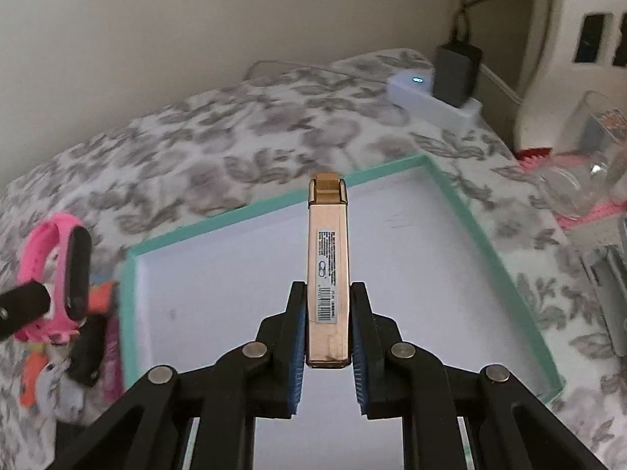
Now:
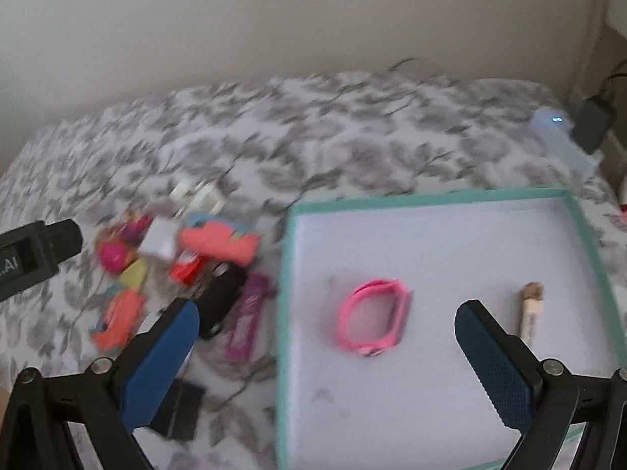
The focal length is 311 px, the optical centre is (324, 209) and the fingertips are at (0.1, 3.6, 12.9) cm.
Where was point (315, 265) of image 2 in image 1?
[157, 301]
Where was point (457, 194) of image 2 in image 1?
[292, 194]
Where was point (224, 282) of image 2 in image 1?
[87, 334]
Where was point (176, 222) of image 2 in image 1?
[54, 285]
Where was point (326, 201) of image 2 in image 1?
[162, 235]
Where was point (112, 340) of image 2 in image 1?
[30, 399]
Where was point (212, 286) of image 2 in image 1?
[79, 339]
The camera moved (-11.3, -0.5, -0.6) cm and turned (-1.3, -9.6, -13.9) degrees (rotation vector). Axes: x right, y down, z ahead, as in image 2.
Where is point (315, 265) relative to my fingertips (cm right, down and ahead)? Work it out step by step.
In image 1: (157, 301)
Lens distortion: too large to triangulate
Depth ≈ 27.1 cm
Right of the camera = (x - centre x) · depth / focal length = (315 - 324) · 27.1 / 311 = -0.8 cm
Down from the camera = (y - centre y) · depth / focal length = (265 - 209) · 27.1 / 311 = 4.9 cm
Offset = (right, down, depth) - fingertips = (-0.8, 4.9, 27.1) - (0.1, 3.6, 12.9) = (-0.9, 1.3, 14.2) cm
Would the fingertips close on that exact spot? no
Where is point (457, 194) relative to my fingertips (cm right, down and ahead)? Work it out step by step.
In image 1: (292, 194)
Lens distortion: too large to triangulate
Depth ≈ 26.8 cm
Right of the camera ≈ 12.3 cm
Down from the camera ≈ -1.4 cm
Offset = (right, down, depth) - fingertips = (12.3, -1.4, 26.8) - (0.1, 3.6, 12.9) = (12.2, -5.0, 13.9) cm
Would the fingertips close on that exact spot? no
